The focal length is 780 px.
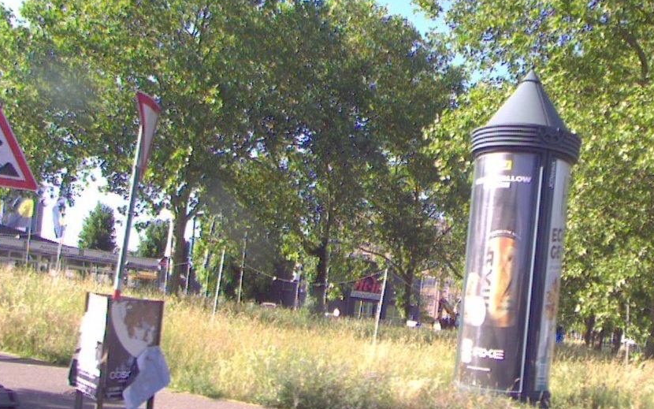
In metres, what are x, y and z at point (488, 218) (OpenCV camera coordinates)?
(2.45, 0.20, 11.64)

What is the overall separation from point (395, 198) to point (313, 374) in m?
40.5

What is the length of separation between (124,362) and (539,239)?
6668 millimetres

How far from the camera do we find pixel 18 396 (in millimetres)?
8908

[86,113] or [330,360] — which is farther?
[86,113]

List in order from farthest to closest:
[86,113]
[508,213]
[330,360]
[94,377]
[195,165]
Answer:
[86,113] → [195,165] → [508,213] → [330,360] → [94,377]

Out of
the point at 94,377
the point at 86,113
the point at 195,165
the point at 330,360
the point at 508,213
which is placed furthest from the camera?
the point at 86,113

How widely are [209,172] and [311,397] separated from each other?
19.4 meters

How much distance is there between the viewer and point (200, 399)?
1001 cm

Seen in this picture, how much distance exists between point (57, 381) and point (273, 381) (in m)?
2.78

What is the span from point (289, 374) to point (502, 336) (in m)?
3.34

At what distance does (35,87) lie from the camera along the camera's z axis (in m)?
29.8

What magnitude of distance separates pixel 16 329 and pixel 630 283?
13.6 m

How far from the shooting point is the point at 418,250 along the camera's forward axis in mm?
40393

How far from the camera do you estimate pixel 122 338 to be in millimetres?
6991

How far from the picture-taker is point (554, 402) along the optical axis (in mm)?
12334

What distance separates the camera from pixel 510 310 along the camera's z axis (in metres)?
11.2

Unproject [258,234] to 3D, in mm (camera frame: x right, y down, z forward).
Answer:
(-2850, 1254, 33703)

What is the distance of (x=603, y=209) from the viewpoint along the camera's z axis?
19543 millimetres

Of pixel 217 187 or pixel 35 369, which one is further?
pixel 217 187

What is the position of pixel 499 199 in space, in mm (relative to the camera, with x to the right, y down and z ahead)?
(2602, -72, 11551)

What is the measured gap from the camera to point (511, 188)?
11533 millimetres

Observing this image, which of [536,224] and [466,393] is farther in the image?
[536,224]
